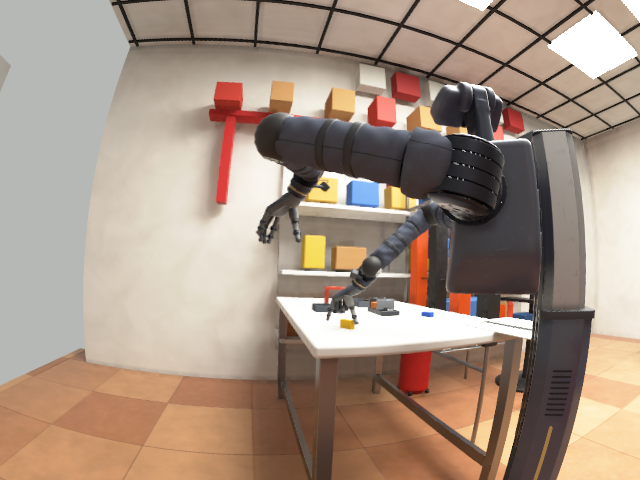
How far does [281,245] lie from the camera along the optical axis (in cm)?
260.4

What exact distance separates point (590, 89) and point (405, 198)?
9.942 feet

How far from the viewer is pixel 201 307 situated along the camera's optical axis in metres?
2.47

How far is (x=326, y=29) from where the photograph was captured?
2492 millimetres

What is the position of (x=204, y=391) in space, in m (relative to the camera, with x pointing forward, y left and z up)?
(2.110, 0.889, -1.166)

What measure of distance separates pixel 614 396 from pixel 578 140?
4256mm

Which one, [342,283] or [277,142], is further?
[342,283]

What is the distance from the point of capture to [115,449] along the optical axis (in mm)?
1098

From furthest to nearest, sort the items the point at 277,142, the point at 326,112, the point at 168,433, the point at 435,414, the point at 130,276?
the point at 326,112, the point at 130,276, the point at 435,414, the point at 168,433, the point at 277,142

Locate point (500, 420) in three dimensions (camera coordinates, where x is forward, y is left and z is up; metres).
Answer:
(0.972, -0.727, -0.727)

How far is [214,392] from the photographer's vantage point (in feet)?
6.95

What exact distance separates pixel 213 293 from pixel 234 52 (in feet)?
7.78

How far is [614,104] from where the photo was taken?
8.591 ft

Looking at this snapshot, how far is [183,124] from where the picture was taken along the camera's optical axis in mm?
2566

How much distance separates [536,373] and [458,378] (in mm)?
2483

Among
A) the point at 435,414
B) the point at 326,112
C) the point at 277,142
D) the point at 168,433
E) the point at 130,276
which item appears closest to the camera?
the point at 277,142

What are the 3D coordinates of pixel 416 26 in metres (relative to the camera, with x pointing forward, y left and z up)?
(2.349, -0.896, 1.982)

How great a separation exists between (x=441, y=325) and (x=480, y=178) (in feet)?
3.02

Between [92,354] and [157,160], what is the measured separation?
1884 mm

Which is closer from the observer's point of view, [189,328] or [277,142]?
[277,142]

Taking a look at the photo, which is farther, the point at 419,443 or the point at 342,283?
the point at 342,283

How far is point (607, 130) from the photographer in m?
3.30

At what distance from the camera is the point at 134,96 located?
2477 millimetres
